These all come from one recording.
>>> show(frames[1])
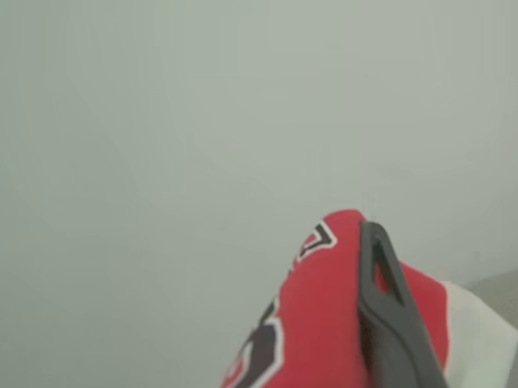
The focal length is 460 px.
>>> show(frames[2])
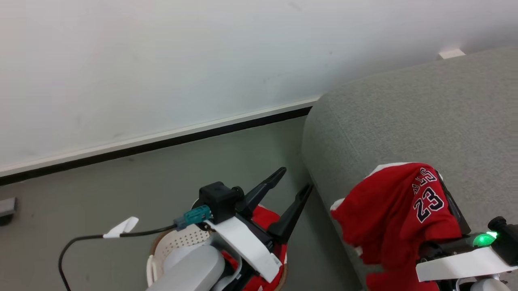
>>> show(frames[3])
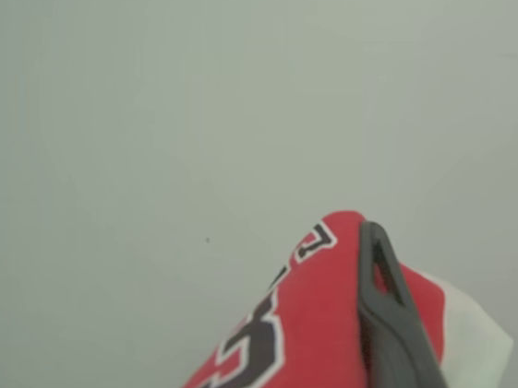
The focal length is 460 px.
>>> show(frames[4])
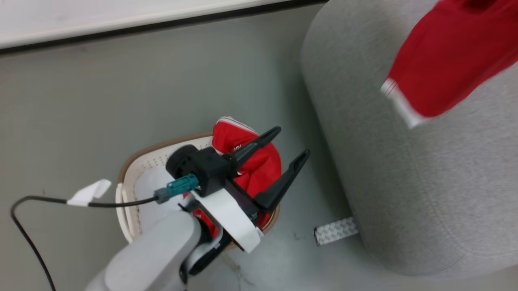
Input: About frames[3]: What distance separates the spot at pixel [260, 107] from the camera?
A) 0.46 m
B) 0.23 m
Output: A
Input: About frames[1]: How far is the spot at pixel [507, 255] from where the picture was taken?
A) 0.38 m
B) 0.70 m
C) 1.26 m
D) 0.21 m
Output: B
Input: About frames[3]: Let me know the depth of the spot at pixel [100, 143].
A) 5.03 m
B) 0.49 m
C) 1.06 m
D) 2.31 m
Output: B
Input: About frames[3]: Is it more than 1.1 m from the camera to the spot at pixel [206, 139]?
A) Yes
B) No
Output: B
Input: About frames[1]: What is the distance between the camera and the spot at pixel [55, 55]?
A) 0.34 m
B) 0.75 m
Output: B
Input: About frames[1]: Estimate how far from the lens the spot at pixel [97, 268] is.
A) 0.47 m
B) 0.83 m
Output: B
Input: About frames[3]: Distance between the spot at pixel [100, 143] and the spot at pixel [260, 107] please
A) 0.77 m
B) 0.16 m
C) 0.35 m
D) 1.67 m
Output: B
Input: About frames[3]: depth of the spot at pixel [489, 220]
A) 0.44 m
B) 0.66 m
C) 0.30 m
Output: A
